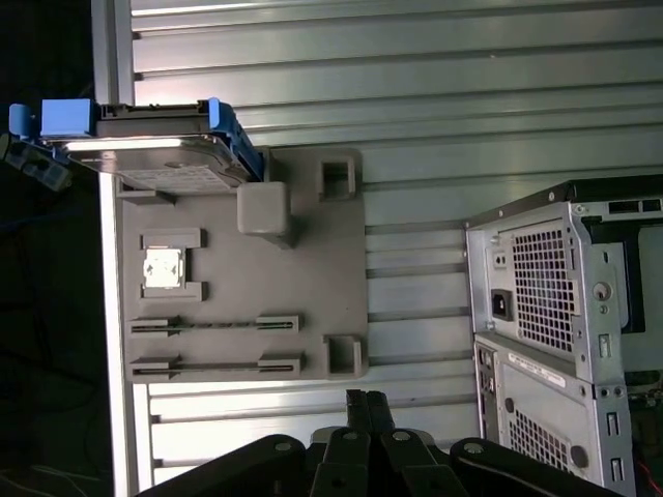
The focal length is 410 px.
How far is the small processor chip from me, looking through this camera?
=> approx. 35.5 cm
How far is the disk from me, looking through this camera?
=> approx. 23.4 cm
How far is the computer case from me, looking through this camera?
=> approx. 27.5 cm
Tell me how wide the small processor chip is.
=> approx. 3.4 cm
